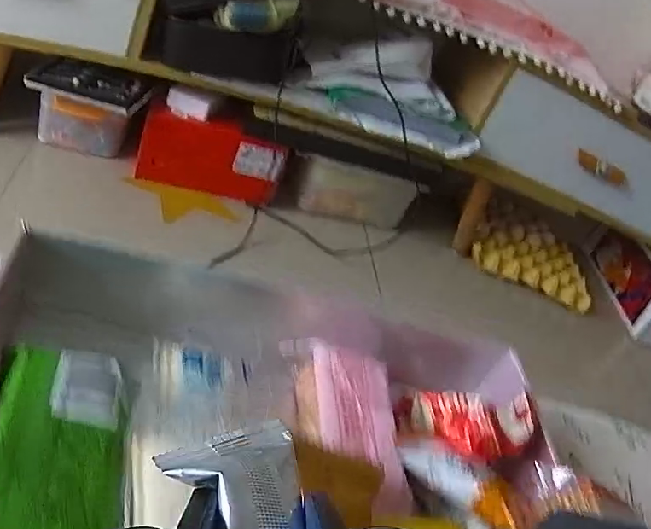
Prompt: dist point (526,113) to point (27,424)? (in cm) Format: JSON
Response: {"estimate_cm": 91.5}

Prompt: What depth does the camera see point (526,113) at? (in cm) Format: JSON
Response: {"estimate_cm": 93.7}

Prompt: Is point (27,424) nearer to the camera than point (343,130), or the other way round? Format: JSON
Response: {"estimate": "point (27,424)"}

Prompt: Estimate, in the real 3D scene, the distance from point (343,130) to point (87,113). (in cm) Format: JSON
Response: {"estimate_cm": 38.2}

